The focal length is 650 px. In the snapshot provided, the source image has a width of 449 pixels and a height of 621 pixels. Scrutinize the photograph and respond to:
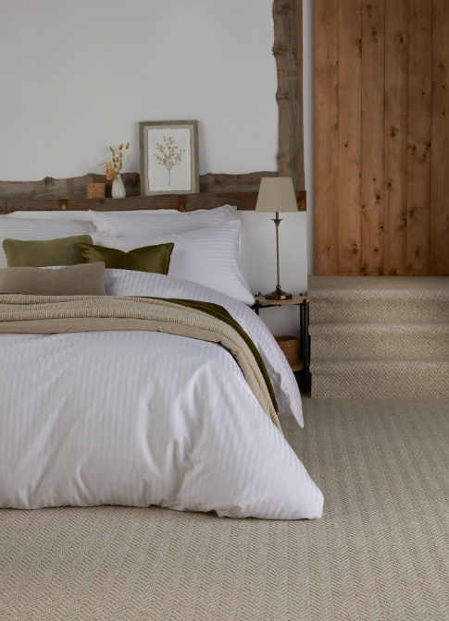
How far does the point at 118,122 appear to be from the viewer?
435 cm

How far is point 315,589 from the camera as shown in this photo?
1.82 metres

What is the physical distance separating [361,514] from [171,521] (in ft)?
2.16

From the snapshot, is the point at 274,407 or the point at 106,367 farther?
the point at 274,407

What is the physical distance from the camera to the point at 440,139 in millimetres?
4949

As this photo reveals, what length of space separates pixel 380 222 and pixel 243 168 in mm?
1355

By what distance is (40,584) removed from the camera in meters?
1.85

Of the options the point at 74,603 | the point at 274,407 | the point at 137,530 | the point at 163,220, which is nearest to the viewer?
the point at 74,603

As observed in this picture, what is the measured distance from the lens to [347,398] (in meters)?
3.81

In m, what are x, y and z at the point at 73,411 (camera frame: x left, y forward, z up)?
(0.51, 2.21, -0.34)

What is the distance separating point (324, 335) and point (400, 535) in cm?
199

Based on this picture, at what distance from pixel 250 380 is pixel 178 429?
15.4 inches

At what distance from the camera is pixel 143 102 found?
4.32 metres

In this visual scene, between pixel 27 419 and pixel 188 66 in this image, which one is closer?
pixel 27 419

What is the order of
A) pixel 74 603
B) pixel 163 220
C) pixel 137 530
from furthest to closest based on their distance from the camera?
pixel 163 220 > pixel 137 530 > pixel 74 603

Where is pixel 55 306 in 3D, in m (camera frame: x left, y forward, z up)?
(0.68, 2.63, 0.02)

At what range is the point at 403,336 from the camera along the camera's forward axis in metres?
3.97

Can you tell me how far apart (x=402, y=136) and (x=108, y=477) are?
378 centimetres

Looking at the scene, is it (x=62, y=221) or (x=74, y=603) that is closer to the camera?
(x=74, y=603)

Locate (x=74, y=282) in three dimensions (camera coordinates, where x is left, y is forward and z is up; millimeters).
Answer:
(700, 3051, 132)

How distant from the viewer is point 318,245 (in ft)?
16.9

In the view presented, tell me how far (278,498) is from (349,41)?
391 cm

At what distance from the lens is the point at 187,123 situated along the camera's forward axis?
4.29m
